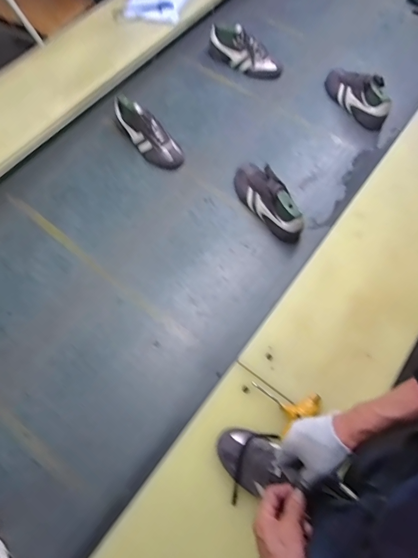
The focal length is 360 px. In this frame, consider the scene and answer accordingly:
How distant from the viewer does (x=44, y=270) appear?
83.6 centimetres

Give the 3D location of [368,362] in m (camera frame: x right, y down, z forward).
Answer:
(0.315, 0.165, 0.707)

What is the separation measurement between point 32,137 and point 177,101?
1.358 ft

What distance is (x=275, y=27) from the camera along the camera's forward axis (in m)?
1.162

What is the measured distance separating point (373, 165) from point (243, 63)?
0.500m

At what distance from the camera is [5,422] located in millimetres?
717

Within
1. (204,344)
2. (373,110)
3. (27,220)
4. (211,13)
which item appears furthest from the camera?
(211,13)

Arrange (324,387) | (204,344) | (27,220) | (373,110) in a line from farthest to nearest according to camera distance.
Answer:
(373,110), (27,220), (204,344), (324,387)

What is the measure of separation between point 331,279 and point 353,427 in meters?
0.391

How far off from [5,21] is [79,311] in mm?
1190

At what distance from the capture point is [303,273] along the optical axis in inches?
30.93

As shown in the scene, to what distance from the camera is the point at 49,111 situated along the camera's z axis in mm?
944

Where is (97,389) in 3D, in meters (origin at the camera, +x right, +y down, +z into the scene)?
(-0.234, 0.231, 0.753)

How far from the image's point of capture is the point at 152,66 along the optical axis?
1.068 meters

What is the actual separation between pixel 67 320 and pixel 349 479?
62.7 centimetres

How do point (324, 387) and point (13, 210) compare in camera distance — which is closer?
point (324, 387)

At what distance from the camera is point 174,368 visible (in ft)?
2.504

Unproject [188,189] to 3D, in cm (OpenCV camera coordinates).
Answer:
(-5.4, -23.2, 92.9)

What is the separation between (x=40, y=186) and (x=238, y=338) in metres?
0.639

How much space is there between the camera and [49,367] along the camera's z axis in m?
0.758

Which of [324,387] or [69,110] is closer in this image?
[324,387]

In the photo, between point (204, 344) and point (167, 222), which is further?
point (167, 222)

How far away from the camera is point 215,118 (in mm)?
1028
